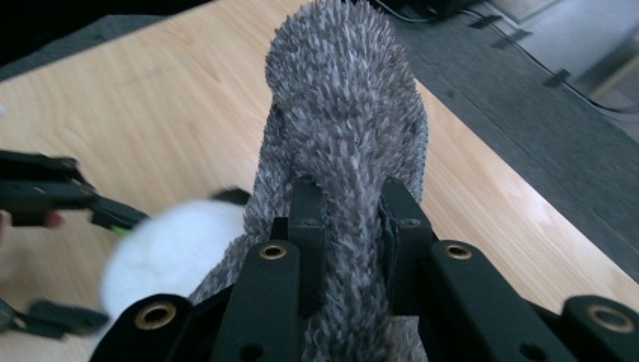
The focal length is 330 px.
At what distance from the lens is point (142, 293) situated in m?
0.180

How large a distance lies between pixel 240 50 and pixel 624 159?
1.392 metres

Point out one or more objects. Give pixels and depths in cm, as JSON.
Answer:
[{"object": "fuzzy fabric", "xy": [347, 151], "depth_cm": 9.2}]

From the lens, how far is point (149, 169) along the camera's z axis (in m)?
0.316

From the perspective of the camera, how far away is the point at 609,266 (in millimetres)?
300

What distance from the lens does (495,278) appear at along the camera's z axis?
63mm

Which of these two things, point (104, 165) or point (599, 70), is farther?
point (599, 70)

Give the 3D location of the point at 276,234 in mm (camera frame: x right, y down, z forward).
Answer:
(-11, 14, 85)

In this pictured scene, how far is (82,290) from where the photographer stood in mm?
266

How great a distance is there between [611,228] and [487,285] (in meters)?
1.317

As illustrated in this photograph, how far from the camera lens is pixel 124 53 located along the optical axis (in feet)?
1.240

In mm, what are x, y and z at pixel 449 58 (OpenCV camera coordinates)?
(531, -497, 1308)

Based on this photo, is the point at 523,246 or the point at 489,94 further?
the point at 489,94

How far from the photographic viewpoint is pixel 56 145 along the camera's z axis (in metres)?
0.322

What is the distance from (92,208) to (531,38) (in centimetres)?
170.5

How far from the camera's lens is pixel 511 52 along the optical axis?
4.408 ft

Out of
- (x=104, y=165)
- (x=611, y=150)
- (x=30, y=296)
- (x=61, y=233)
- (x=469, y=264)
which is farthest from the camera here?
(x=611, y=150)

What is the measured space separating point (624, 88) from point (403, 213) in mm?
1631
